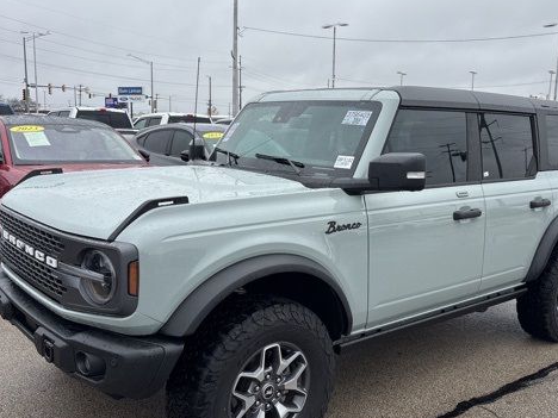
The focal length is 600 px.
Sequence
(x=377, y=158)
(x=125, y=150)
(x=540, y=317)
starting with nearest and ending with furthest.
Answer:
(x=377, y=158) → (x=540, y=317) → (x=125, y=150)

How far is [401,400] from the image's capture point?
12.0 ft

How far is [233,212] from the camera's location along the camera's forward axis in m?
2.74

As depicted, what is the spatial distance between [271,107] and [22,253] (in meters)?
1.87

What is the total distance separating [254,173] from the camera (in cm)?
361

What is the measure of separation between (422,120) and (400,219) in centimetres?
72

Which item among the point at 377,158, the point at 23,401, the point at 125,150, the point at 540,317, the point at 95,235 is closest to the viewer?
the point at 95,235

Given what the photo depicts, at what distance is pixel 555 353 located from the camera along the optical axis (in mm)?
4518

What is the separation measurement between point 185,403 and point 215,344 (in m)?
0.28

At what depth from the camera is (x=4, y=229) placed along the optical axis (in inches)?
138

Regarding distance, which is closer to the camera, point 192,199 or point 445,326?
point 192,199

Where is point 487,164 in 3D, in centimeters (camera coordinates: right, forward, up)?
(142, 403, 30)

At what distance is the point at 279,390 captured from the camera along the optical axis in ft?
9.46

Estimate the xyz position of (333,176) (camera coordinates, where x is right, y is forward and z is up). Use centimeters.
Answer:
(30, 330, 18)

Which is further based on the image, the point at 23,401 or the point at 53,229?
the point at 23,401

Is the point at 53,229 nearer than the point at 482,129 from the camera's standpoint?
Yes

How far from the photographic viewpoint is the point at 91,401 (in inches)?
141

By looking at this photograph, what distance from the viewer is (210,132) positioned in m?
9.50

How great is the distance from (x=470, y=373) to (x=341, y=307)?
1558mm

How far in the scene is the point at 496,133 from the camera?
13.6 feet

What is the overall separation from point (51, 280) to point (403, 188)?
175 cm

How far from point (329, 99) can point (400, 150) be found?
0.58 meters

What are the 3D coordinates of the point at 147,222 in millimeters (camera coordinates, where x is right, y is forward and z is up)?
(-545, 2506, -55)
